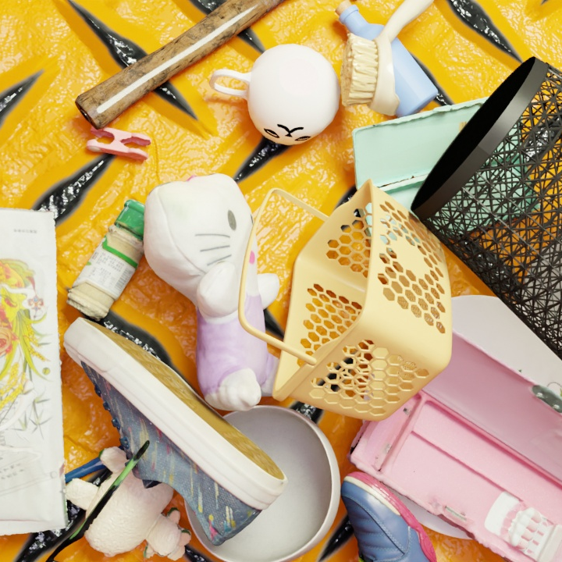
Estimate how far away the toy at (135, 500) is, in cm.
60.9
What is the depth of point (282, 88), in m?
0.639
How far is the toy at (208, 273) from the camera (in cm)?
62.5
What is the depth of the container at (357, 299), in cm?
59.9
